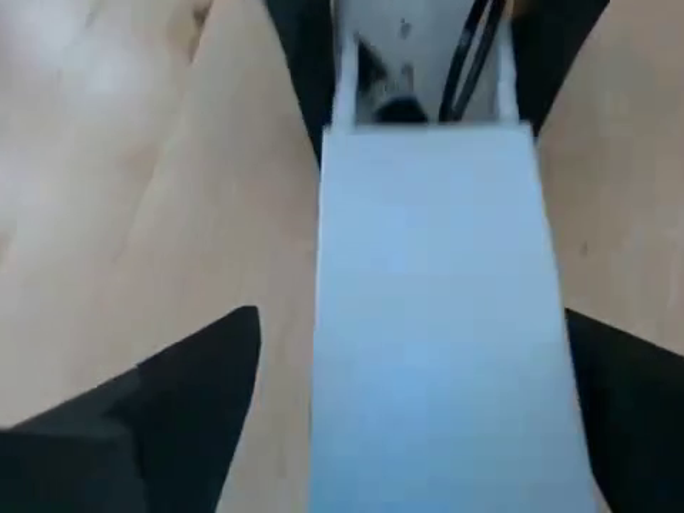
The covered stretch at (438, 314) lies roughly 22 millimetres from the fingertips.
